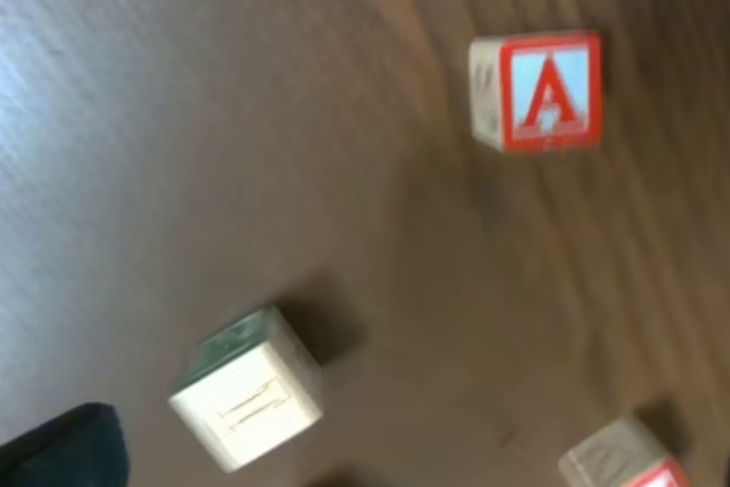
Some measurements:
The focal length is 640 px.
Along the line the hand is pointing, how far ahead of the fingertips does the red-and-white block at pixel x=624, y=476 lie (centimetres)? 8.7cm.
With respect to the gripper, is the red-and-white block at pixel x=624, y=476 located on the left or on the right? Right.
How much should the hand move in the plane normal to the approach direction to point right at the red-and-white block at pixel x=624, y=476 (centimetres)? Right by 7.1cm, down by 10.6cm.
